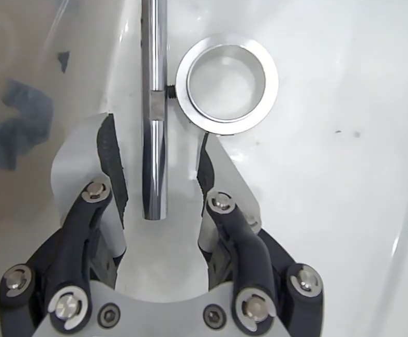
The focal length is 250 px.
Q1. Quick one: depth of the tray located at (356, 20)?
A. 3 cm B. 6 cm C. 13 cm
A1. C. 13 cm

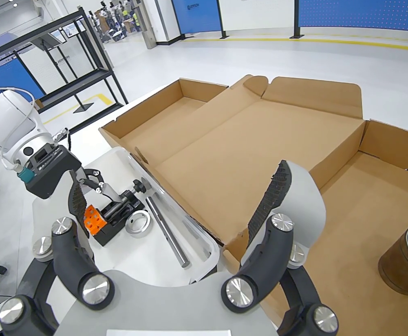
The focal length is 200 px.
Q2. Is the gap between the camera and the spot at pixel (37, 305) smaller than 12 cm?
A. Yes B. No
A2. A. Yes

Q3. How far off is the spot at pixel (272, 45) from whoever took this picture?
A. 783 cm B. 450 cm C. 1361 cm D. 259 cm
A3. D. 259 cm

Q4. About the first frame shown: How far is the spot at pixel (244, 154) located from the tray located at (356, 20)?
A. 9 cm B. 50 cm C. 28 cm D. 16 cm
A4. A. 9 cm

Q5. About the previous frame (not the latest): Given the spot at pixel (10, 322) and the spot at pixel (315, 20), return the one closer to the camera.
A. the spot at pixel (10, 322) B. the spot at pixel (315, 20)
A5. A. the spot at pixel (10, 322)

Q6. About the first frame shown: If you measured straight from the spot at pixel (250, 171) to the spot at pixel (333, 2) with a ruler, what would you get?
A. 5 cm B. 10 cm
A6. B. 10 cm

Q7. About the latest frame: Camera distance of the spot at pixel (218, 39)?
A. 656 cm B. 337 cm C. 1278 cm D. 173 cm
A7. B. 337 cm

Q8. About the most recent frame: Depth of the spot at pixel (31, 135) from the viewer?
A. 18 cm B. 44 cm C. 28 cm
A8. C. 28 cm

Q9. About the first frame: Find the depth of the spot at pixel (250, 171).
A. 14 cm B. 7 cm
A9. A. 14 cm

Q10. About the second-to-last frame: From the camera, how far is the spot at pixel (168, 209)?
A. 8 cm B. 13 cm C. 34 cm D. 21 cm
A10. B. 13 cm

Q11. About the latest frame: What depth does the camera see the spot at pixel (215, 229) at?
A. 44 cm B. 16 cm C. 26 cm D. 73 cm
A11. C. 26 cm

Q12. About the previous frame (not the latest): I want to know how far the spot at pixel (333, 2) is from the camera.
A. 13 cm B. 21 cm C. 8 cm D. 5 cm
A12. A. 13 cm

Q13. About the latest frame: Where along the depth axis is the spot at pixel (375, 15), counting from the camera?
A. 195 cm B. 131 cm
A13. A. 195 cm

